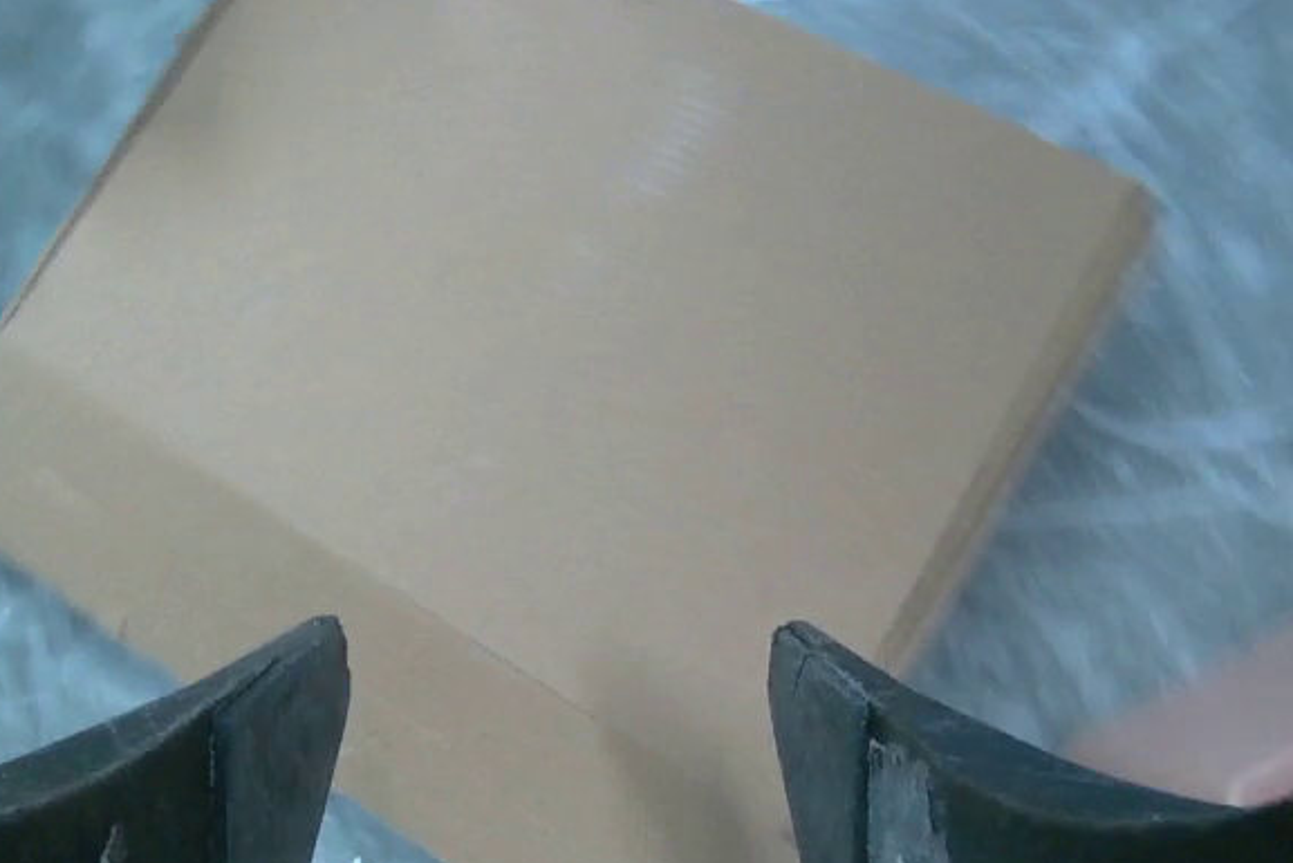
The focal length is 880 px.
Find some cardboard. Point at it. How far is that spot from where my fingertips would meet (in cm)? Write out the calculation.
Where the fingertips would meet: at (574, 629), depth ≈ 14.9 cm
Cardboard: at (568, 344), depth ≈ 22.5 cm
Forward = object depth - fingertip depth = 22.5 - 14.9 = 7.6 cm
Right of the fingertips ≈ -0.3 cm
Down from the fingertips ≈ -6.4 cm
Straight-line distance = √(forward² + right² + down²) = √(7.6² + (-0.3)² + (-6.4)²) = 9.9 cm
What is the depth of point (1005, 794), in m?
0.07
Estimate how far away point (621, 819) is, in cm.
21.3
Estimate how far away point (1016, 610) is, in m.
0.26
